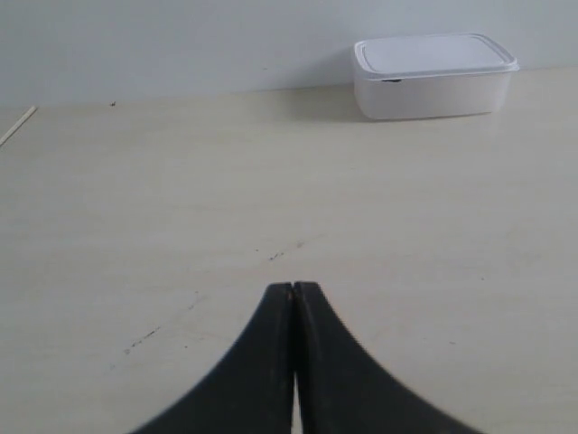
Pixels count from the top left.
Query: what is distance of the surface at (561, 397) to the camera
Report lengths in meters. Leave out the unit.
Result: 0.266
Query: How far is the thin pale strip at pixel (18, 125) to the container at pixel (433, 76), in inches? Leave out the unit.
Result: 21.8
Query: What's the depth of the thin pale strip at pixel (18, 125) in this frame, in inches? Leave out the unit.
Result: 24.5
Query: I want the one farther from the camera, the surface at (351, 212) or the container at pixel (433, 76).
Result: container at pixel (433, 76)
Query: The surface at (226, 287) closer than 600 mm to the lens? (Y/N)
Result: Y
